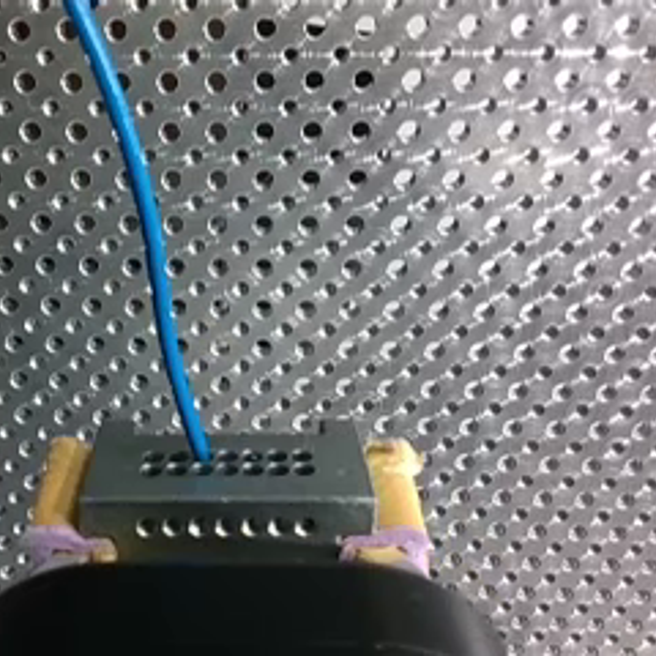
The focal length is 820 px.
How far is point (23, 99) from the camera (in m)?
0.348
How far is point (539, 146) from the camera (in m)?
0.340
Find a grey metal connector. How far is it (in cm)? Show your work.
Location: (222, 485)
Edges: (77, 492), (373, 492)
Span in the image = 373 - 77 = 296 px
Actual span ≈ 4.0 cm
Depth = focal length × actual span / span in the image = 820 × 4.0 / 296 = 11.1 cm
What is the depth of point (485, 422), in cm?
39.5
